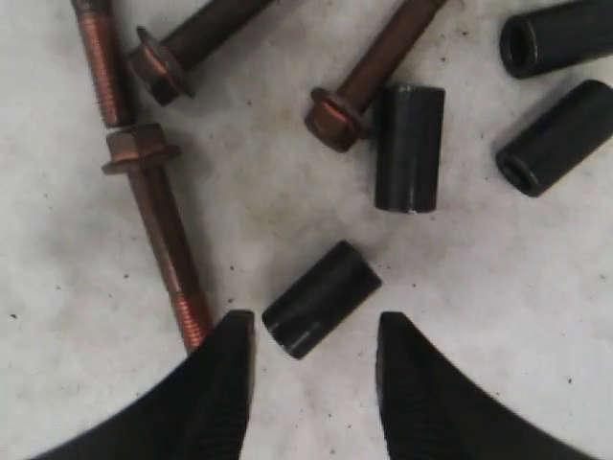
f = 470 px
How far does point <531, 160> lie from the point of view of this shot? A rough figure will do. 134 millimetres.
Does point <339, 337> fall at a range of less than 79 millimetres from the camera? Nope.
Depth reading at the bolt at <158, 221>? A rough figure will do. 126 millimetres.
